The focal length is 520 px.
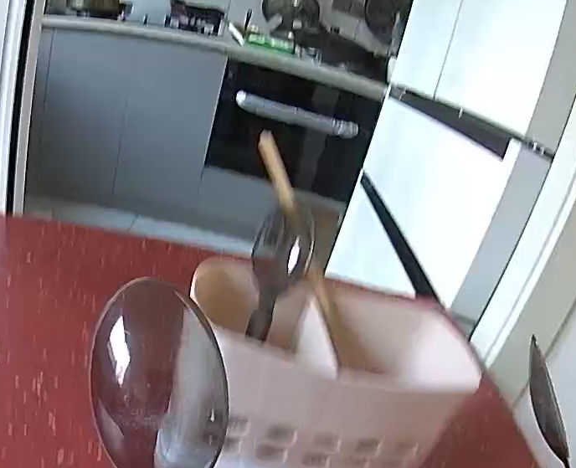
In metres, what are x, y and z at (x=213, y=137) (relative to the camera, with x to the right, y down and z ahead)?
(-0.272, -0.378, 1.970)

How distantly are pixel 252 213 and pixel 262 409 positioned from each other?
1873 mm

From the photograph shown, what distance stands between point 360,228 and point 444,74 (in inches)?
20.01

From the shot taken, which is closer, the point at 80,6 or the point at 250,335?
the point at 250,335

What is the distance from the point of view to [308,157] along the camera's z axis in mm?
2017

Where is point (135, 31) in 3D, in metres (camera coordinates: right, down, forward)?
(-0.519, -0.797, 1.806)

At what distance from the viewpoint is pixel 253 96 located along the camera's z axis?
190.2cm

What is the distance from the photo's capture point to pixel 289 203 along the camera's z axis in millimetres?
288

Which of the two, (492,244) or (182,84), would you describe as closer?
(492,244)

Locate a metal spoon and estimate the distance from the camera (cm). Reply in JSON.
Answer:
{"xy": [159, 387], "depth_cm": 10.5}

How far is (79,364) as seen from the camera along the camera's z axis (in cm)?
36.1

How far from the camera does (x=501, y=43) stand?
76.2 cm

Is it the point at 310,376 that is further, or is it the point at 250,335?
the point at 250,335

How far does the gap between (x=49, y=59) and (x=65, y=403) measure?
1.872 m

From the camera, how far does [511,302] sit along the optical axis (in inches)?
22.82

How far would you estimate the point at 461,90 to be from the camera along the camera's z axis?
90.3cm

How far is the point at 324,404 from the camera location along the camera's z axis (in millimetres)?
230

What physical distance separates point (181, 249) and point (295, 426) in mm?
396

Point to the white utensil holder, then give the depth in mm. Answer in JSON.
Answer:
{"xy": [347, 424], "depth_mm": 239}

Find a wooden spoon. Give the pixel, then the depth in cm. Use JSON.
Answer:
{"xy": [280, 178], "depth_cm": 29.2}
